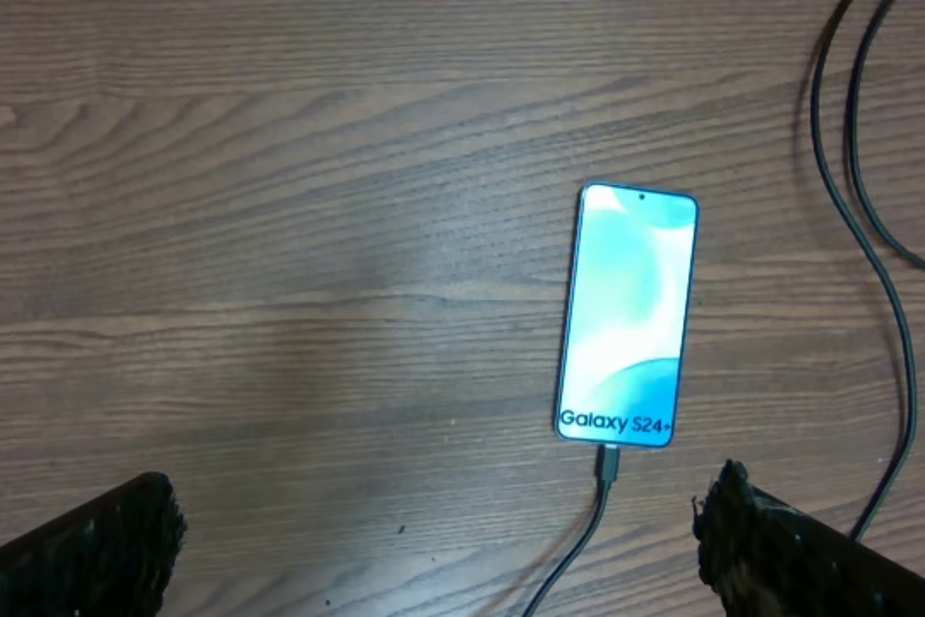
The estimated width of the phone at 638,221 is 74 mm.
